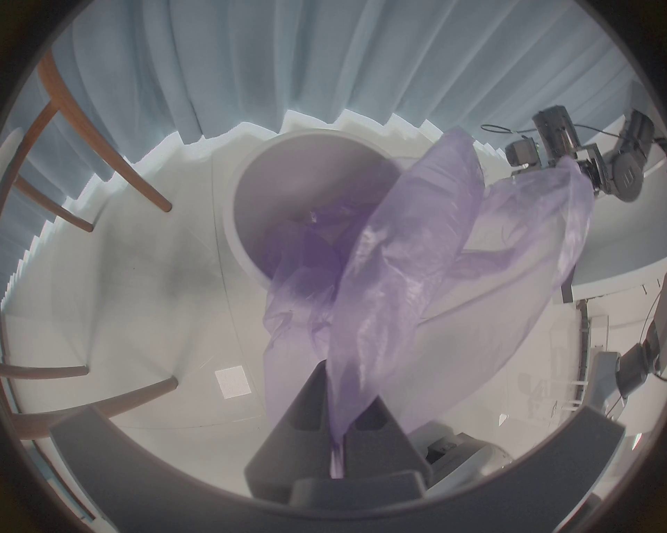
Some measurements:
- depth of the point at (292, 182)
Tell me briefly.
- It's about 9.9 inches away.
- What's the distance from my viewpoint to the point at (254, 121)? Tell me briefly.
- Its depth is about 16.9 inches.
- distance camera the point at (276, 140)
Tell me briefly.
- About 7.1 inches.
